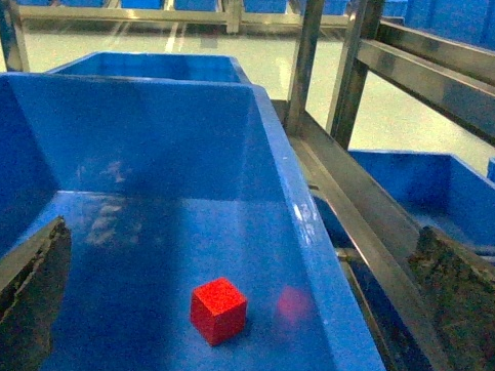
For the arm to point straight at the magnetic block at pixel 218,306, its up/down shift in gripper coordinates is 22.4cm down.
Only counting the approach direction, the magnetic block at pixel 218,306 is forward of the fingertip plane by 15.4cm.
